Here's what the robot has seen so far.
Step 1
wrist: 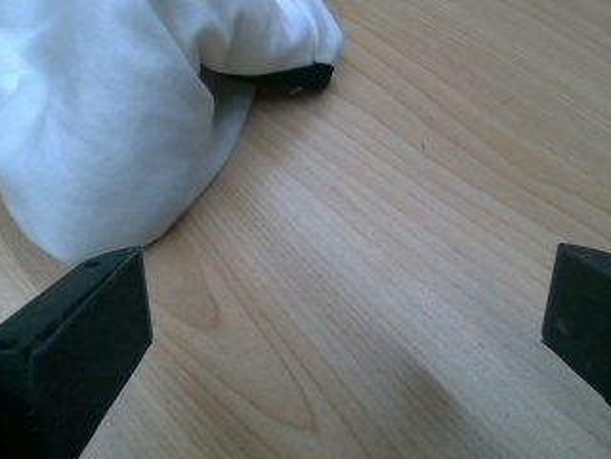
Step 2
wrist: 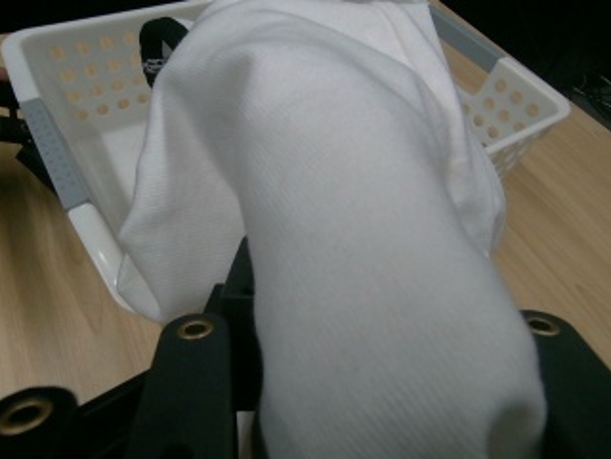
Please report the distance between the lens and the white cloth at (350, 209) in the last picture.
About 6.5 centimeters

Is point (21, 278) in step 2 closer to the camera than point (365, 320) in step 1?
No

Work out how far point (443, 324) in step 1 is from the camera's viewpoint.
About 12.9 centimeters

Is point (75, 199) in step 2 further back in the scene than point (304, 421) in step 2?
Yes

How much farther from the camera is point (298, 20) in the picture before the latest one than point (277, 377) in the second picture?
8.4 centimeters

